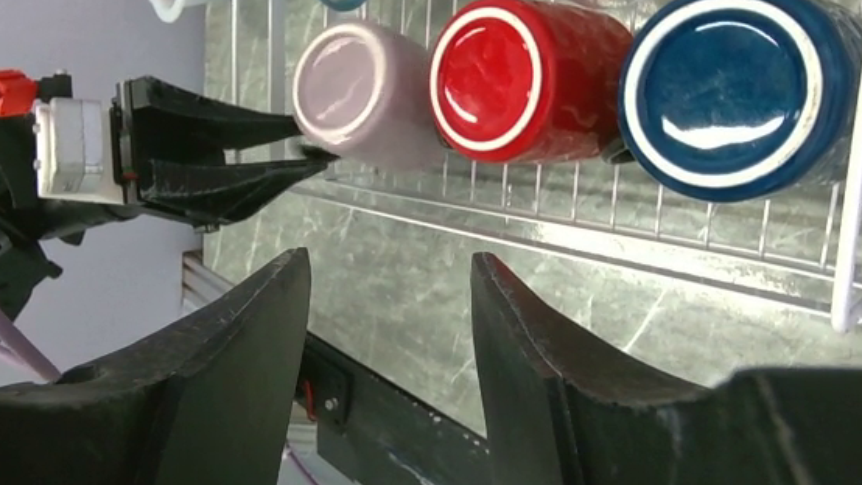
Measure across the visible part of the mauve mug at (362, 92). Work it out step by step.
Actual span ≈ 9.0 cm
Opposite edges: (350, 23), (375, 165)
Span in the image = √((375 − 350)² + (165 − 23)²) = 144 px
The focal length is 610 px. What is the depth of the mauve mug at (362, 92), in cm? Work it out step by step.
Depth = focal length × actual span ÷ span in the image = 610 × 9.0 ÷ 144 = 38.1 cm
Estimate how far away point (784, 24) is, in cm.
20.8
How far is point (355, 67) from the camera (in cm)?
37.0
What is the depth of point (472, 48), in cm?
30.8
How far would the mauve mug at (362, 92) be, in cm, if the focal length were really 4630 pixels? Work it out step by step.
Depth = focal length × actual span ÷ span in the image = 4630 × 9.0 ÷ 144 = 289.4 cm
